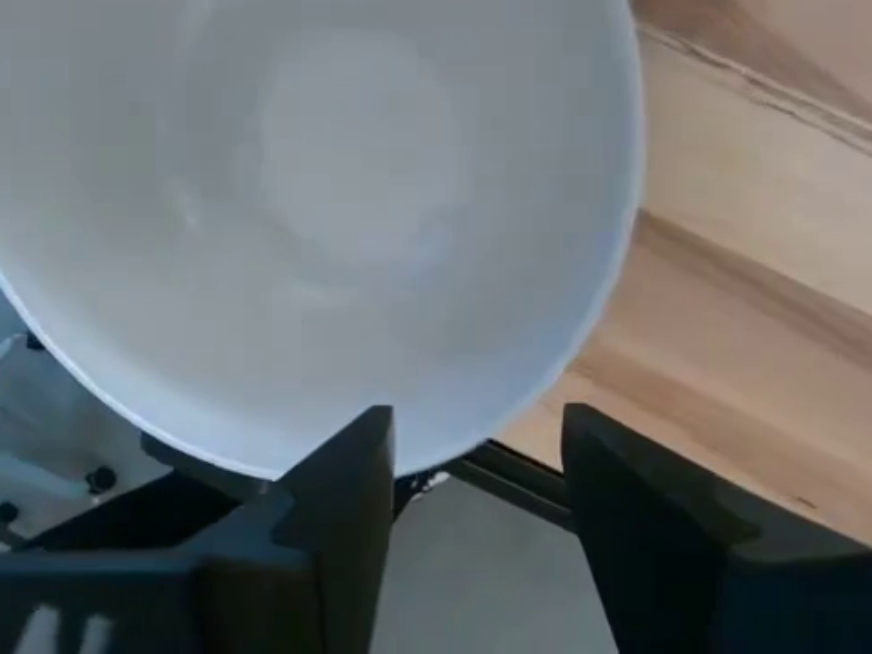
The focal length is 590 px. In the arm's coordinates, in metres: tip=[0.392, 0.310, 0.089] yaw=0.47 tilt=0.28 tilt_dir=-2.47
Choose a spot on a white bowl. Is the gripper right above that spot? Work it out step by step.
White bowl: at (298, 191)
Where the gripper would land: (511, 357)
Gap right in the picture ≈ -0.077 m
Gap up in the picture ≈ 0.026 m
Picture right, in the arm's axes = (cos(yaw), sin(yaw)) = (cos(0.47), sin(0.47)) = (0.892, 0.453)
Picture up, in the arm's axes = (-sin(yaw), cos(yaw)) = (-0.453, 0.892)
Move = gap right × picture right + gap up × picture up = -0.077 × (0.892, 0.453) + 0.026 × (-0.453, 0.892) = (-0.080, -0.012) m
New position = tip + move = (0.392, 0.310) + (-0.080, -0.012) = (0.312, 0.298) m
Length of the move = √((-0.080)² + (-0.012)²) = 0.081 m
Lined up (within 0.02 m)? 0.081 ≥ 0.02, so no
